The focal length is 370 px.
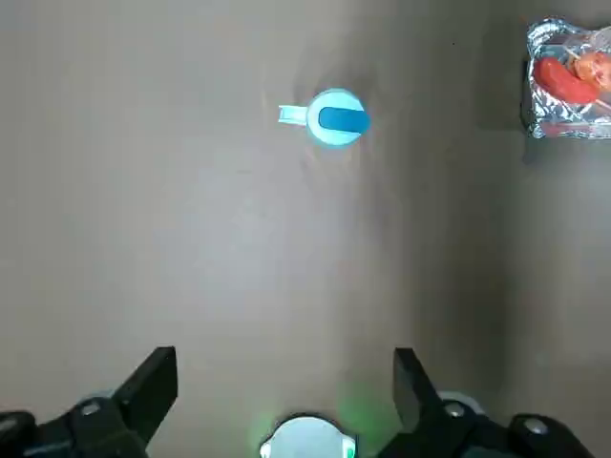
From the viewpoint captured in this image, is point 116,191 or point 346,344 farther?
point 346,344

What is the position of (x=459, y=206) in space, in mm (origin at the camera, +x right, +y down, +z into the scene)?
(249, -45, 603)

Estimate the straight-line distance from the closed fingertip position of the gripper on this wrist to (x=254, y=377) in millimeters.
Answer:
591

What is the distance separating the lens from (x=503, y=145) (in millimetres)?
577

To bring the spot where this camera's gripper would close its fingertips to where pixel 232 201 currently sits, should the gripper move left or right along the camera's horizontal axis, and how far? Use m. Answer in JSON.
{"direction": "left", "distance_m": 0.114}

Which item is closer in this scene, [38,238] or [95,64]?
[95,64]

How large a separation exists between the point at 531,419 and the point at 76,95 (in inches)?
26.79

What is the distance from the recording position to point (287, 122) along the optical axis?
57.2 centimetres

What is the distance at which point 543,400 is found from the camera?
2.292 feet

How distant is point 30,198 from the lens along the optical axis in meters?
0.612

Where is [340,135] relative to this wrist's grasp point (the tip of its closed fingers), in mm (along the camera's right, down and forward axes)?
(55, -191, 366)

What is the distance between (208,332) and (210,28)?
1.645ft

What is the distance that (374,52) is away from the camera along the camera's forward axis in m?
0.544

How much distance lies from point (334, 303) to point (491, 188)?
322 mm

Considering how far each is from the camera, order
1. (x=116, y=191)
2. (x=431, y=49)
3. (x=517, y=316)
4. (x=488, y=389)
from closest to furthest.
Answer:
1. (x=431, y=49)
2. (x=116, y=191)
3. (x=517, y=316)
4. (x=488, y=389)

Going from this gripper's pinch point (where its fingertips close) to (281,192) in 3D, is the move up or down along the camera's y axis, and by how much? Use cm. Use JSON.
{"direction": "up", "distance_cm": 11.9}

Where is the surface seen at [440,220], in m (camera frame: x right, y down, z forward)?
(0.220, -0.022, 0.610)

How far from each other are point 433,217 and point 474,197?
2.76 inches

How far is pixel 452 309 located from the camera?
2.138 feet

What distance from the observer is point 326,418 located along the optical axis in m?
0.720

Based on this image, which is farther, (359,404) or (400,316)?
(359,404)

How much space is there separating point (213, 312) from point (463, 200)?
469 mm

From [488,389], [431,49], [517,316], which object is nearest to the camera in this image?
[431,49]

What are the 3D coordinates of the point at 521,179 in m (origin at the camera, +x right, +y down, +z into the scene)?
(0.344, -0.088, 0.590)

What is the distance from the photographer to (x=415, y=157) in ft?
1.917

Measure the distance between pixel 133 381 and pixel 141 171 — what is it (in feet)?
1.807

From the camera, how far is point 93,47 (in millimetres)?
548
